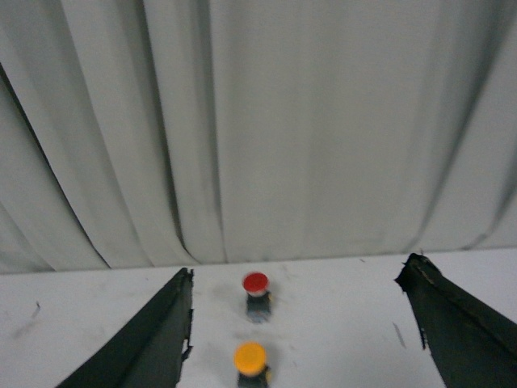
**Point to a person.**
not in the image

**Give a pixel on the yellow button, and its distance along the optical axis in inches.**
<251, 361>, 14.5 in

